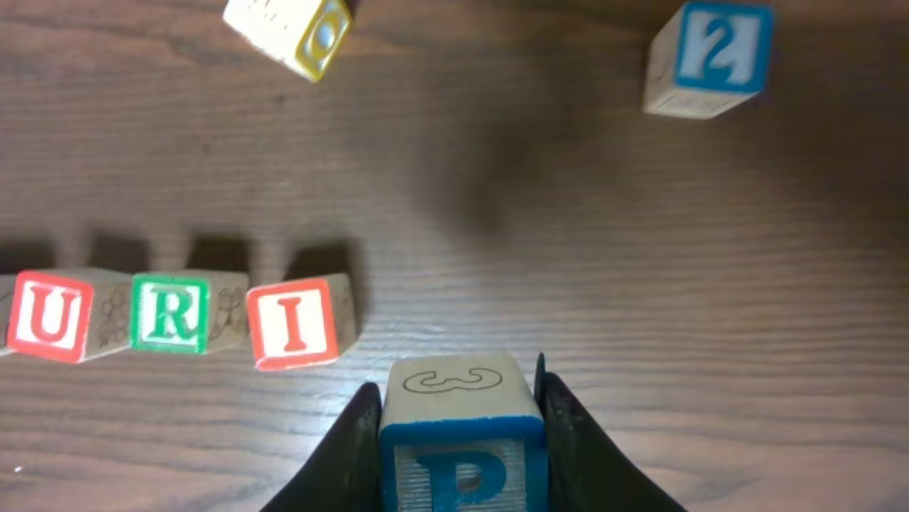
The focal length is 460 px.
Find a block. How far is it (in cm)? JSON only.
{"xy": [462, 434], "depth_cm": 7.8}
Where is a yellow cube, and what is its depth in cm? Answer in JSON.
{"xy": [294, 29], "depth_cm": 16.4}
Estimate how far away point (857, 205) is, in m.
0.18
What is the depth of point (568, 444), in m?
0.07
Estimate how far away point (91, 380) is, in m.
0.20
